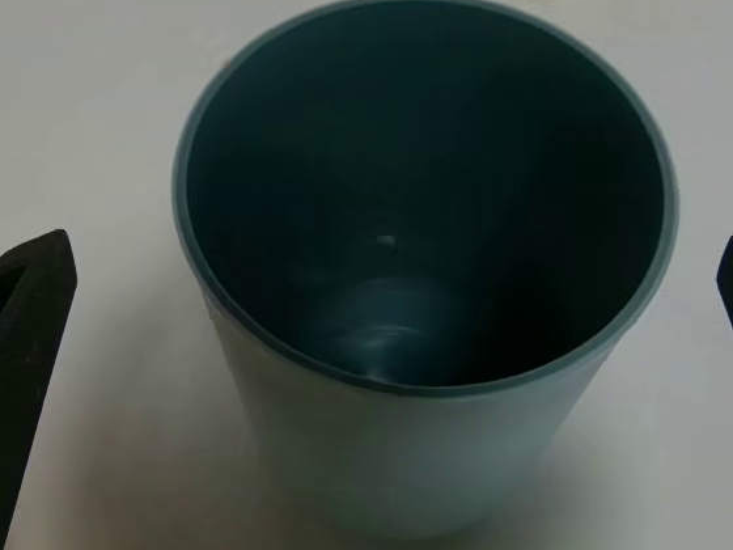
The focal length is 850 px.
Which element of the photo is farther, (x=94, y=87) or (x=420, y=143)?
(x=94, y=87)

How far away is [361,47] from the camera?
6.00 inches

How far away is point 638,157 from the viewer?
0.136 m

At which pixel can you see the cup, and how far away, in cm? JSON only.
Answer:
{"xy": [424, 261], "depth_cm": 20.7}

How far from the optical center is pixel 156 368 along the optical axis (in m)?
0.230

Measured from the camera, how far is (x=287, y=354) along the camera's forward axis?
10.8 centimetres

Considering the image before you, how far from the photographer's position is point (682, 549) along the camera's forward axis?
8.14 inches

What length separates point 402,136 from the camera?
0.567 feet

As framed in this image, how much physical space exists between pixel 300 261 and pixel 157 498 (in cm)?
7.3

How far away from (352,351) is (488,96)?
0.287 feet

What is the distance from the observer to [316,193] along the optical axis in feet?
0.595

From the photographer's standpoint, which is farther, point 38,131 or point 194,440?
point 38,131

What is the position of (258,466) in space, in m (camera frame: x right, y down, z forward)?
(-0.028, 0.050, 0.217)

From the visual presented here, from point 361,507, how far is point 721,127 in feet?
0.574

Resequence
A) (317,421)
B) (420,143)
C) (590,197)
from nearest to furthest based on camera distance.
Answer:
(317,421), (590,197), (420,143)

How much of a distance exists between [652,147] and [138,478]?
5.93 inches

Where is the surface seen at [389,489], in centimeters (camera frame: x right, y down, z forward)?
(0.4, 3.9, 15.5)

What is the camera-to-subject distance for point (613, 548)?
8.15 inches
